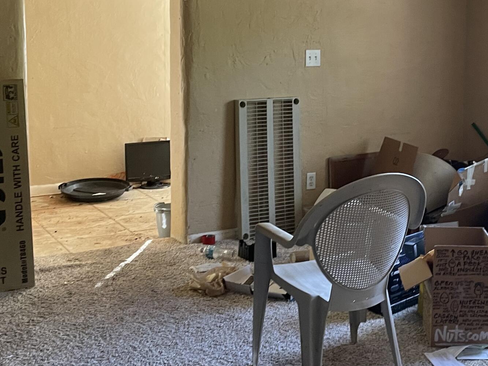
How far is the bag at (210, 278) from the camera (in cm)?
439.6
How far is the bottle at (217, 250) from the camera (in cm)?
492.1
